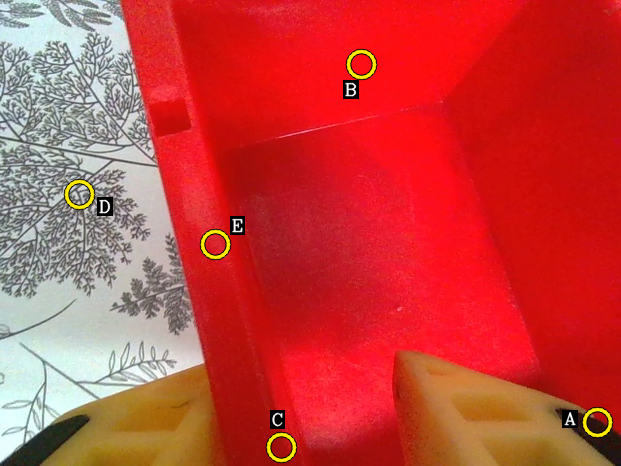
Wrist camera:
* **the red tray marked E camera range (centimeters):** 7
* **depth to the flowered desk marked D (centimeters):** 14
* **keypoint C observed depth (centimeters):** 6
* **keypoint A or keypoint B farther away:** keypoint B
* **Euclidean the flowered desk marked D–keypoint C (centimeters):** 13
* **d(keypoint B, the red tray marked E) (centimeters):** 9
